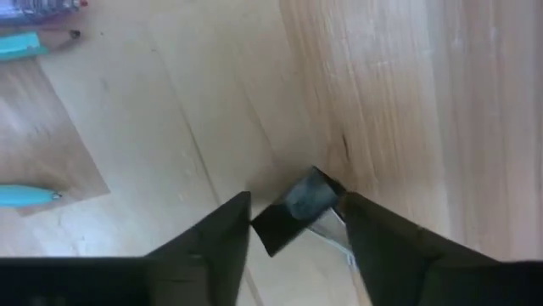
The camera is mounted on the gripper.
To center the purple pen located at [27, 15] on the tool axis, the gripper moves 9.4 cm left and 6.7 cm up.
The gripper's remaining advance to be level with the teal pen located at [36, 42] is 0.7 cm.
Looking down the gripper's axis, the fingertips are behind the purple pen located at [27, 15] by 0.9 cm.
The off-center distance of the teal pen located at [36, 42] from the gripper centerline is 9.2 cm left.
